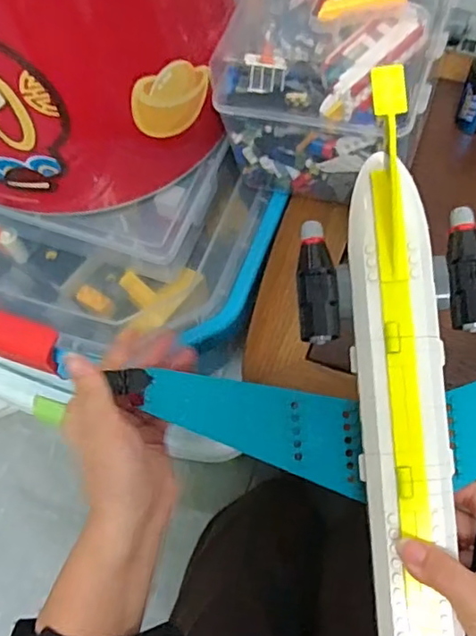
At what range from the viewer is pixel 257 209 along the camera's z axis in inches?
21.36

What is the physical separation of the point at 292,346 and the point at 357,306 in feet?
0.43

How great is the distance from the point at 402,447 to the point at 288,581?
34.9 cm

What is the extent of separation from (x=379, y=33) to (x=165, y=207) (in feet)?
0.69

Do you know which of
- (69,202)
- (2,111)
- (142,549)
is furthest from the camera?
(69,202)

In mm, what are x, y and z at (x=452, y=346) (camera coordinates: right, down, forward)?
(174, 23, 449)

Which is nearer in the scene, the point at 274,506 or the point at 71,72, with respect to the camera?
the point at 71,72

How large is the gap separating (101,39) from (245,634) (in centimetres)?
51.5

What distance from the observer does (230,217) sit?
54.1 centimetres

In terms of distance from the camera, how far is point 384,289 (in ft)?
1.05

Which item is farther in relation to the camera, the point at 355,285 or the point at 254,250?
the point at 254,250

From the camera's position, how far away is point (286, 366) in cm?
44.9

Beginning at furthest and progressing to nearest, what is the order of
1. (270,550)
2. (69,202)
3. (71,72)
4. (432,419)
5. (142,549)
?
(270,550) > (69,202) > (71,72) > (142,549) > (432,419)

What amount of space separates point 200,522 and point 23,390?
31.7cm

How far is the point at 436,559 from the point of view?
10.83 inches

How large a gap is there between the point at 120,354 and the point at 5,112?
0.17 metres

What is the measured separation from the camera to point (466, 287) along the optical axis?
1.044 ft

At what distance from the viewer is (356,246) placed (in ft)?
1.09

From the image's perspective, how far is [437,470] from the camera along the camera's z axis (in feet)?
0.98

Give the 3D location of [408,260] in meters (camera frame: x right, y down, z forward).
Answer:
(0.096, -0.031, 0.319)

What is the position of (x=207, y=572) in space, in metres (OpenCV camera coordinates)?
(-0.034, 0.288, 0.627)

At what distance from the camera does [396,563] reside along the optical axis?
0.950ft
